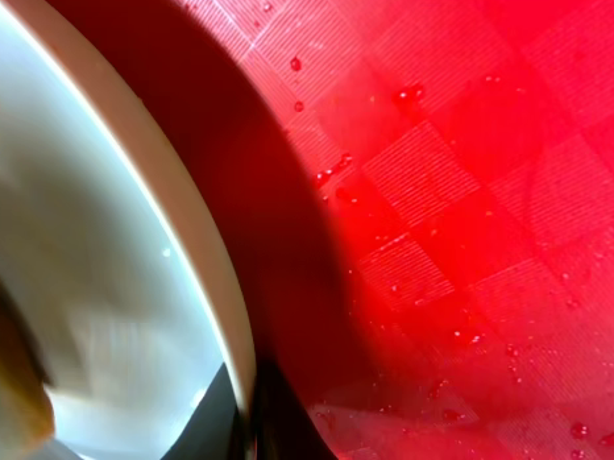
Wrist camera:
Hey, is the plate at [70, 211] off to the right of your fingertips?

No

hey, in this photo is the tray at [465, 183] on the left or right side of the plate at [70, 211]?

right

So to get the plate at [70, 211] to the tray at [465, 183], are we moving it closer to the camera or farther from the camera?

closer

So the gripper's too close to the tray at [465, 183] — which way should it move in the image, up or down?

down

